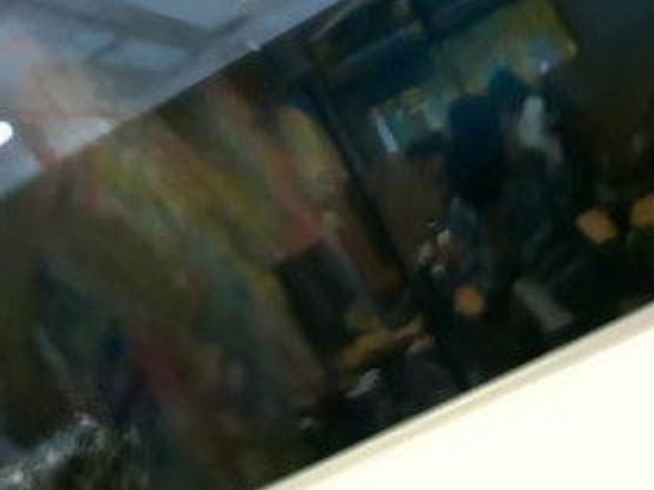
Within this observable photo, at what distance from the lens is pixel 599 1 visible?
4.241 feet

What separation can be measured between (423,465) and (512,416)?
0.106 metres

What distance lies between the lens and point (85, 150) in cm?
163.7

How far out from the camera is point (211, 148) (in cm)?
156.9

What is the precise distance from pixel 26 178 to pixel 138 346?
0.428 m

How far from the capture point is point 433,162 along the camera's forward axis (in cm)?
145.1

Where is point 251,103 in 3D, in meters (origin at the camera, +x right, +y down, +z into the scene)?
(-0.148, -0.285, 1.535)

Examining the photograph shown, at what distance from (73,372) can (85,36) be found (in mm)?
714

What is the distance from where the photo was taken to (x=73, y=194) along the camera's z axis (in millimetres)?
1655

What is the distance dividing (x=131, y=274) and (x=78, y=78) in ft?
1.387

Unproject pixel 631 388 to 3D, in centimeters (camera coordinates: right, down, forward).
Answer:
(30.5, 14.4, 73.8)

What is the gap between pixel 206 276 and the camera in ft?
5.291

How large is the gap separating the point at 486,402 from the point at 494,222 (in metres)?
0.703

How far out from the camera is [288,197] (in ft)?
5.061

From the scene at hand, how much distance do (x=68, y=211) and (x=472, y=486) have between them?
1.163m

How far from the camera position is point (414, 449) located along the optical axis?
79.3 cm

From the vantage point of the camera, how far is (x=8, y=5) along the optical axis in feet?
5.308

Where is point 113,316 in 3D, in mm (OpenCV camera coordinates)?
(-447, 148, 1672)
